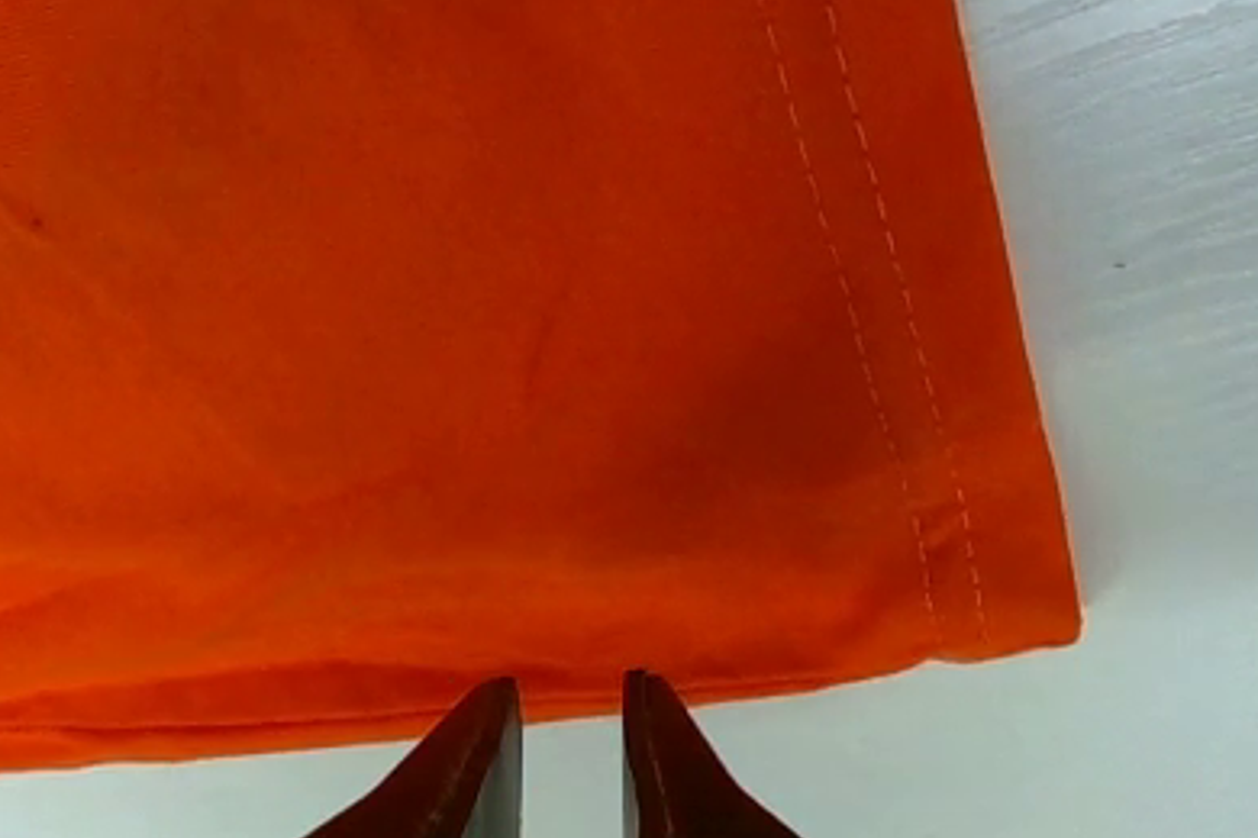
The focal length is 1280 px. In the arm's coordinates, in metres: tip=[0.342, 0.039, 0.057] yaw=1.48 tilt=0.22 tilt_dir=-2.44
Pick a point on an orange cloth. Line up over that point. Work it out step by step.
Orange cloth: at (240, 253)
Going straight down, the gripper lands at: (608, 548)
Offset right in the picture ≈ -0.043 m
Offset up in the picture ≈ 0.040 m
Picture right, in the arm's axes = (cos(yaw), sin(yaw)) = (cos(1.48), sin(1.48)) = (0.091, 0.996)
Picture up, in the arm's axes = (-sin(yaw), cos(yaw)) = (-0.996, 0.091)
Move = offset right × picture right + offset up × picture up = -0.043 × (0.091, 0.996) + 0.040 × (-0.996, 0.091) = (-0.044, -0.039) m
New position = tip + move = (0.342, 0.039) + (-0.044, -0.039) = (0.298, 0.000) m
Length of the move = √((-0.044)² + (-0.039)²) = 0.059 m
Lined up before moving (within 0.02 m)? 0.059 ≥ 0.02, so no
